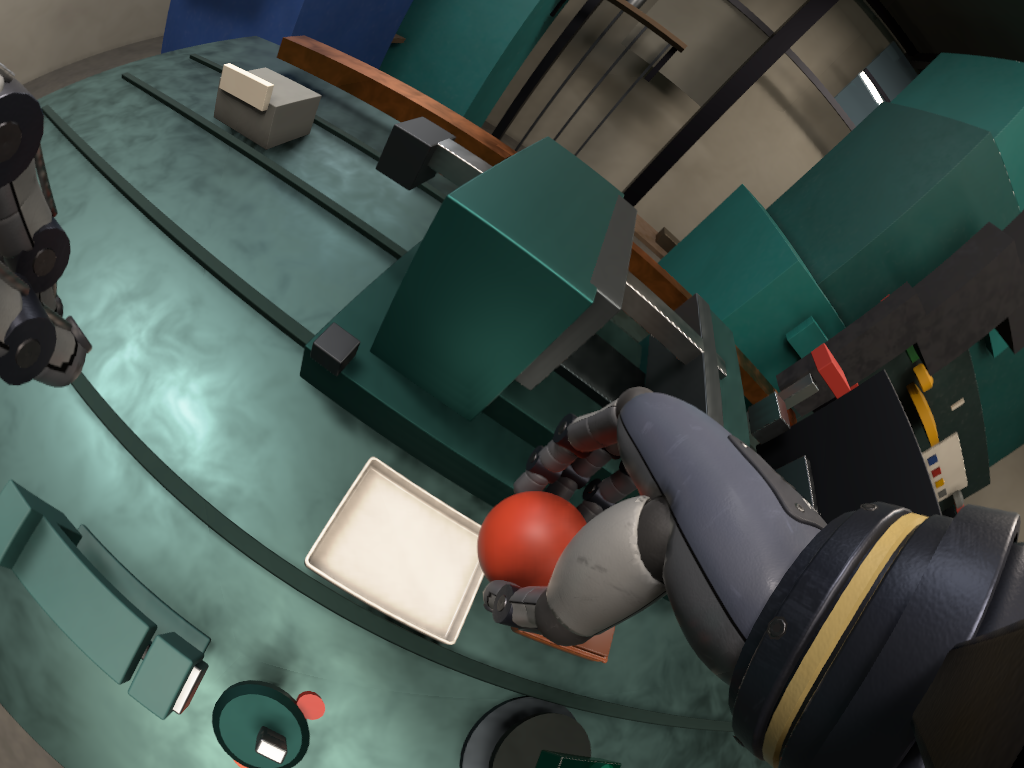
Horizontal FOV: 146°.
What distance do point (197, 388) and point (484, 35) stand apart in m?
2.639

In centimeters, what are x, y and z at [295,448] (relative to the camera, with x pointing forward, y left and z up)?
(36.1, 21.8, -6.5)

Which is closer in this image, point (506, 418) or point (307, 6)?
point (506, 418)

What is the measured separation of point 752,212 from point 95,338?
2.007m

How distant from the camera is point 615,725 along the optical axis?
1.186 ft

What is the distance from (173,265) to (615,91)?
3640mm

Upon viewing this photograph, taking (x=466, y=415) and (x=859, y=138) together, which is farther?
(x=859, y=138)

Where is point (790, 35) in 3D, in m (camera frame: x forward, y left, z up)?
(1.528, -1.923, 2.406)

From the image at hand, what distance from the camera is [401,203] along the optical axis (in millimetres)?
647

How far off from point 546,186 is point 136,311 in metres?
0.476

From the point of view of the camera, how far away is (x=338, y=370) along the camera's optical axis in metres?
0.353

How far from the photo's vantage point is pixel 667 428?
0.107 meters

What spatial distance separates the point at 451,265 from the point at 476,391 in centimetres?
13.2

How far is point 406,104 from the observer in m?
0.701

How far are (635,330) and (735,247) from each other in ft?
3.136

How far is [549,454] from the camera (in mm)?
185

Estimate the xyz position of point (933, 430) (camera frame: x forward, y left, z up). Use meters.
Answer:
(0.793, -1.392, -0.154)

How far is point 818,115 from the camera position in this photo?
7.181 ft

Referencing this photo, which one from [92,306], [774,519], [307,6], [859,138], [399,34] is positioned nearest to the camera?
[774,519]

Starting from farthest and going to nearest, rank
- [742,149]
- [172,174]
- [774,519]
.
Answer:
1. [742,149]
2. [172,174]
3. [774,519]

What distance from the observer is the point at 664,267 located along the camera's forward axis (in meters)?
2.003

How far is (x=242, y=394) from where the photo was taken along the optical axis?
1.160 ft
